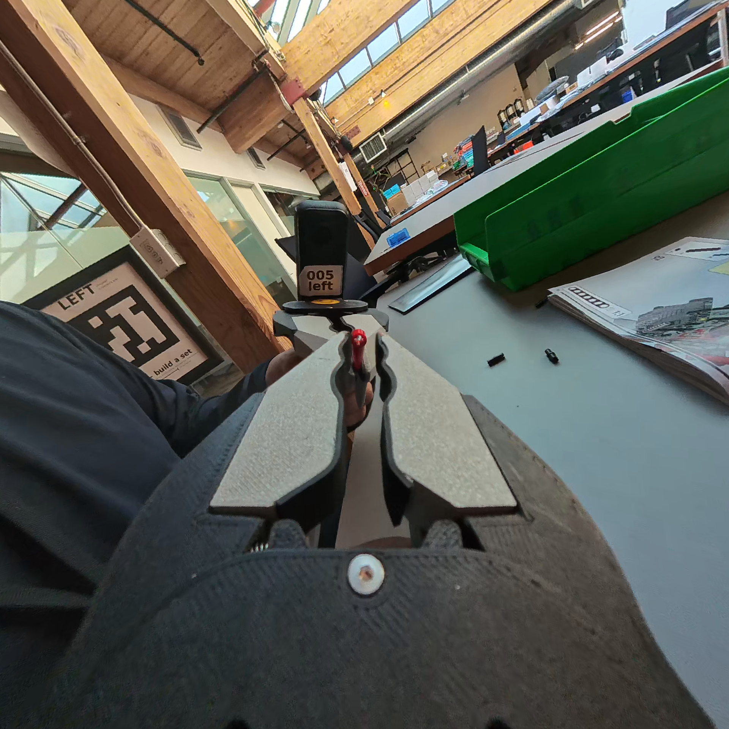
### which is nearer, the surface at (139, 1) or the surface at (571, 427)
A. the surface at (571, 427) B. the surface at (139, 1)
A.

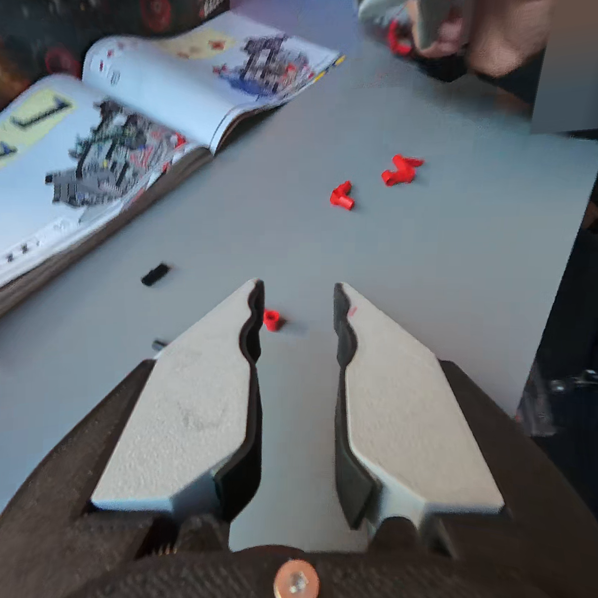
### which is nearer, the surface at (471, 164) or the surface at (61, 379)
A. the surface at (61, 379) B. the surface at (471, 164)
A.

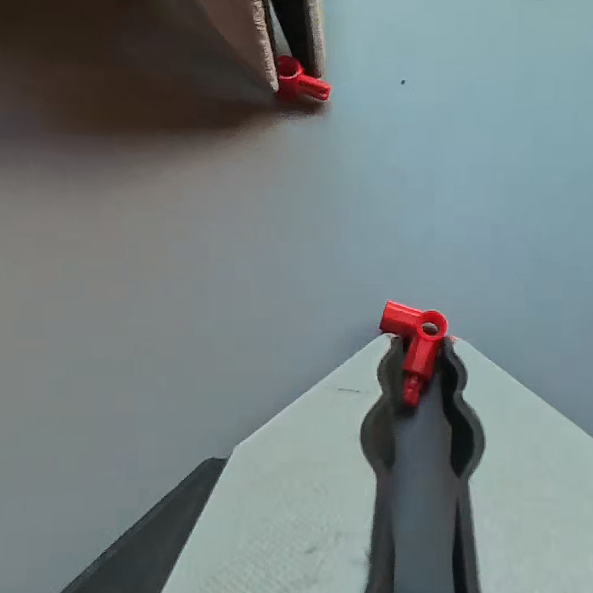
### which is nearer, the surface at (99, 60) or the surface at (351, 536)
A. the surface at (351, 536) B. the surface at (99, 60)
A.

